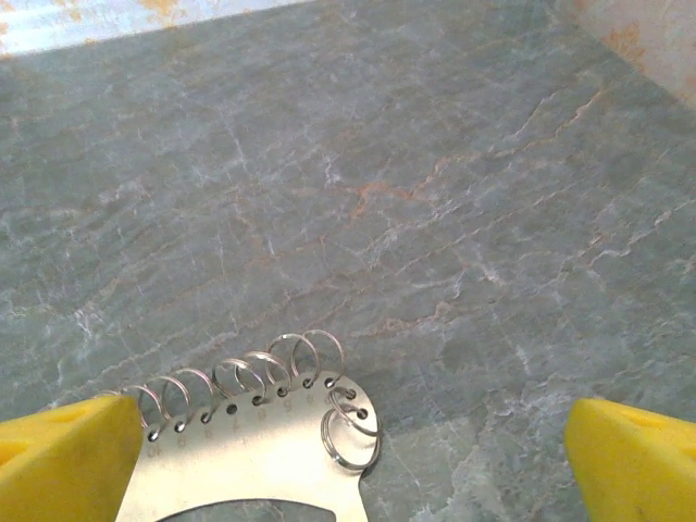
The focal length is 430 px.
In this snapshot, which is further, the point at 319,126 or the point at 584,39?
the point at 584,39

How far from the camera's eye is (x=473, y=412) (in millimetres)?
158

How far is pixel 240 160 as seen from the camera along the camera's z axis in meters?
0.257

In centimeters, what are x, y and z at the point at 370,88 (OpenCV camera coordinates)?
(1.2, -11.7, 29.5)

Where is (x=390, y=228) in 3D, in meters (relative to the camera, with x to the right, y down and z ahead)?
(0.019, -0.014, 0.215)

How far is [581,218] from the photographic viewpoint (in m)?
0.211

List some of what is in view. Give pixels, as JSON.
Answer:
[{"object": "keyring", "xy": [250, 451]}]

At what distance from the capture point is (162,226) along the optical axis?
0.228m

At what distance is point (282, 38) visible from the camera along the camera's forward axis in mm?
350

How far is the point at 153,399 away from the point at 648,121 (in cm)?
30.4

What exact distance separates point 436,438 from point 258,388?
71 mm

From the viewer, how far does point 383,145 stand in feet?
0.840

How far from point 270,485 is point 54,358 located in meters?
0.114

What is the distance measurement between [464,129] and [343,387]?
0.572 ft

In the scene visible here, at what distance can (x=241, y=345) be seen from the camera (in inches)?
7.14

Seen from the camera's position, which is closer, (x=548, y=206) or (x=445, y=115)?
(x=548, y=206)

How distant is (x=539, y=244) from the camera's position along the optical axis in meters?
0.203

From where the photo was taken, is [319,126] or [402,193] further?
[319,126]
